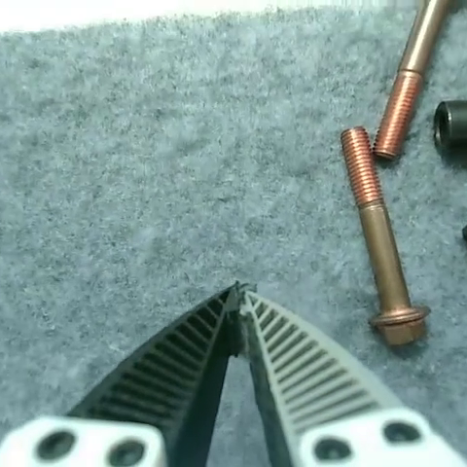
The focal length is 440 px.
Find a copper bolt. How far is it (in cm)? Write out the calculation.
Pixel: (399, 320)
Endpoints: (343, 154), (408, 343)
Span in the image = √((408 - 343)² + (343 - 154)²) = 200 px
Physical span ≈ 6.8 cm
Distance from the camera = focal length × physical span / span in the image = 440 × 6.8 / 200 = 15.0 cm
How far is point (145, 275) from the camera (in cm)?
16.5
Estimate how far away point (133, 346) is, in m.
0.165
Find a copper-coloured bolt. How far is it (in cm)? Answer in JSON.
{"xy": [429, 18], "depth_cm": 15.0}
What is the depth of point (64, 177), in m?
0.170
